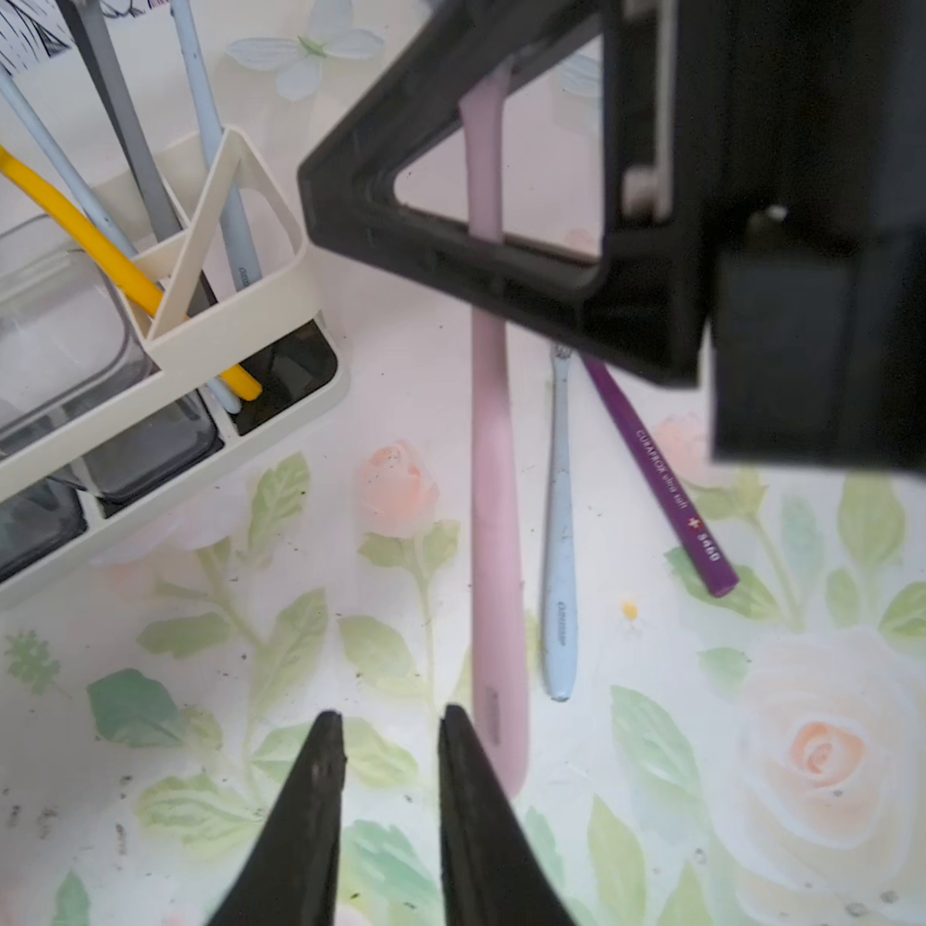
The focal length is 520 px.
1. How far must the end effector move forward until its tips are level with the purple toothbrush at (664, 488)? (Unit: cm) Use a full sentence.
The forward distance from the fingertips along the tool axis to the purple toothbrush at (664, 488) is 16.7 centimetres.
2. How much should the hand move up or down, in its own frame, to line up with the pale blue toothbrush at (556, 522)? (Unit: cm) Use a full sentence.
The up/down move of the end effector in its own frame that lines it up with the pale blue toothbrush at (556, 522) is 6.5 centimetres down.
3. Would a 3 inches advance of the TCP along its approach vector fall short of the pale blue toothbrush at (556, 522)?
yes
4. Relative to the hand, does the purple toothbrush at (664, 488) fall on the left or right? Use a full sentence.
For alignment with the purple toothbrush at (664, 488), the direction of travel is right.
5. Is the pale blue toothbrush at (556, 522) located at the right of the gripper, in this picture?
yes
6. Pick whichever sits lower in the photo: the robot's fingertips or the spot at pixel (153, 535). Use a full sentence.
In the photo, the robot's fingertips appear lower than the spot at pixel (153, 535).
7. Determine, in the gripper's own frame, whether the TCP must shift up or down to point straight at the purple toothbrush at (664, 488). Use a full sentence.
In the tool frame, pointing straight at the purple toothbrush at (664, 488) requires the gripper to move down.
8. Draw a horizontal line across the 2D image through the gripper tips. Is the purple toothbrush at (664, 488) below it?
No.
